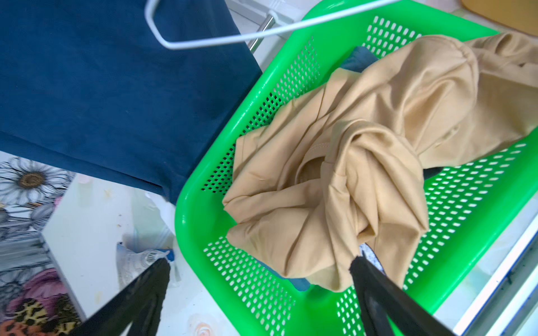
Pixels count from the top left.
Starting from the centre of the picture, which direction leads toward the navy t-shirt at 359,59, left or right?
Right
Which way does the tan t-shirt at 364,146 travel if it's shoved outward, away from the photo's middle, left or right?
Right
